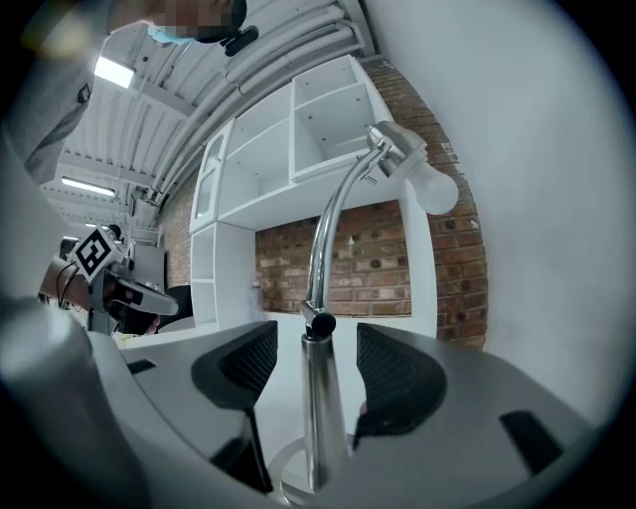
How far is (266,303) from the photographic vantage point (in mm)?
800

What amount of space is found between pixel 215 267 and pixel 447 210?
0.700 m

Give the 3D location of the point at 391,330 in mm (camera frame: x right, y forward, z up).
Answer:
(41, 74, -44)

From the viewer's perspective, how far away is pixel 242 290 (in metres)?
0.646

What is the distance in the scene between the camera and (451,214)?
457mm

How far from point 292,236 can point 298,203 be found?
0.272 m

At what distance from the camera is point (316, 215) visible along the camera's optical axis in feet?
2.056

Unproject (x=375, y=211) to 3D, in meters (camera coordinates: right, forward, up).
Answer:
(0.234, 0.589, 0.173)

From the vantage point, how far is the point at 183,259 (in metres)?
1.444

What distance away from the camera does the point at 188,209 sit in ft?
4.940

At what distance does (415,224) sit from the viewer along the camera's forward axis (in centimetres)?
31.2

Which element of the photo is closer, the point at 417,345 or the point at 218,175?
the point at 417,345

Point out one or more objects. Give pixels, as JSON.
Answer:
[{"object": "stem", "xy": [315, 397]}]

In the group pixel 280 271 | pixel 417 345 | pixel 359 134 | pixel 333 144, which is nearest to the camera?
pixel 417 345

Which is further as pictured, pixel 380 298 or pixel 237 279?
pixel 237 279

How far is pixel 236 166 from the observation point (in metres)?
0.642

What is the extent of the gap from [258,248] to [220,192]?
0.379m

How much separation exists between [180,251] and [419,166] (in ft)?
7.676
